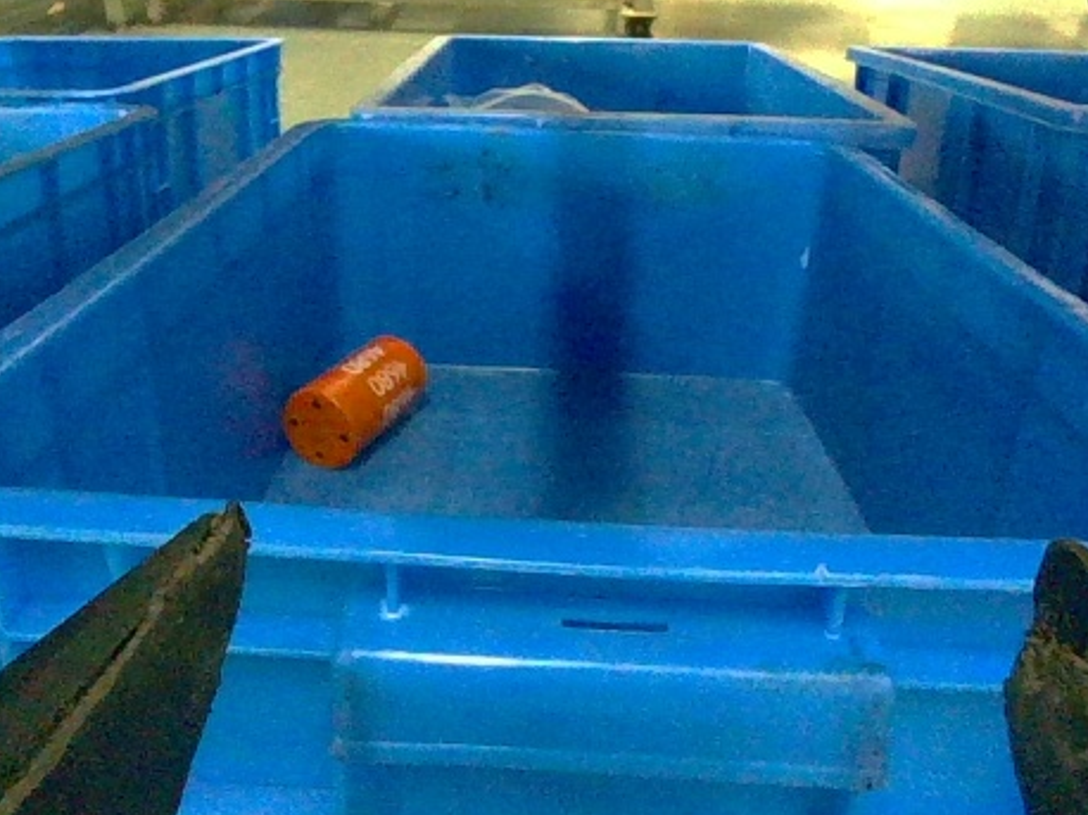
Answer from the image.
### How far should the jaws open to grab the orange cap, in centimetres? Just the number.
4.6

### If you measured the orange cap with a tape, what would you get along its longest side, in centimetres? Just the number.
9.2

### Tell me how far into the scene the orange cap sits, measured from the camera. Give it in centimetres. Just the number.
49.8

